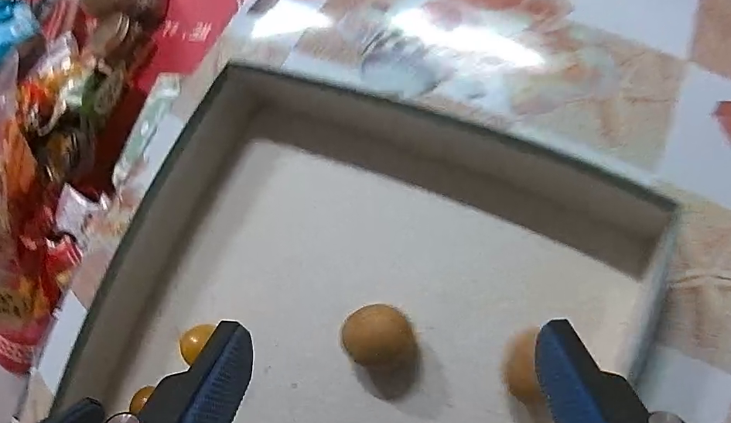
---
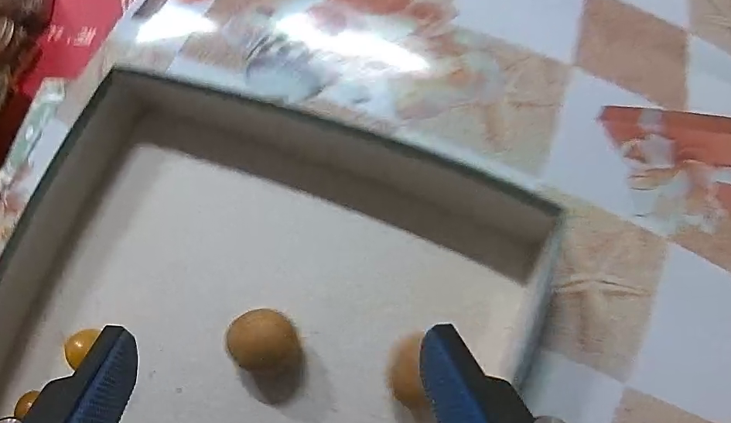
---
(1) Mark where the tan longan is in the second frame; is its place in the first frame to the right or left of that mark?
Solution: right
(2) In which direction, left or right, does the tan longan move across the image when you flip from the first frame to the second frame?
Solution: left
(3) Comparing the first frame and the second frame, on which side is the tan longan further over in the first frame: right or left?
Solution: right
